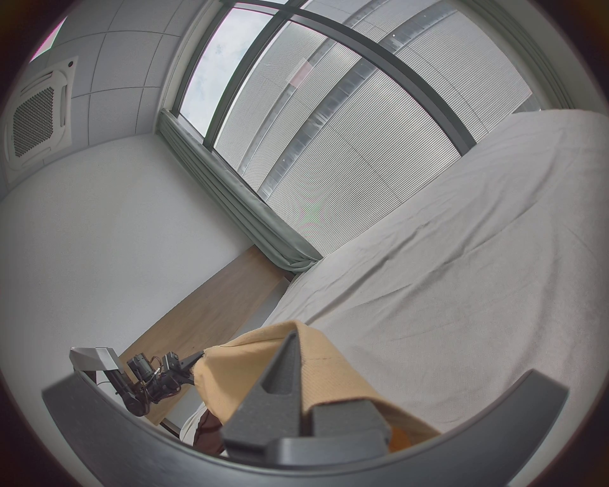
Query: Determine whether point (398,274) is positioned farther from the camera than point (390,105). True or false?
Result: False.
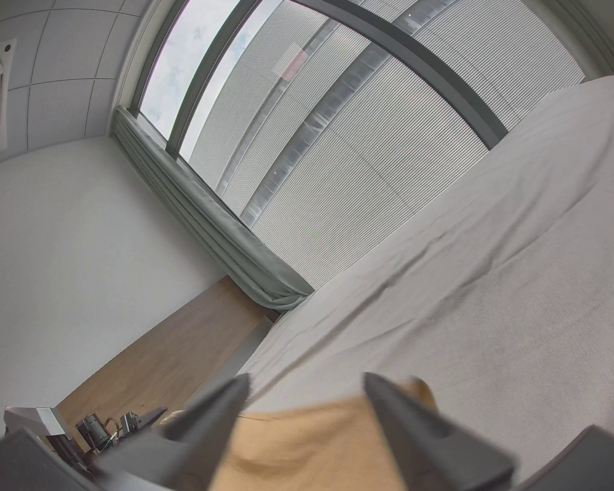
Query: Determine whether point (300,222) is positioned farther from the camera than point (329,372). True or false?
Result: True.
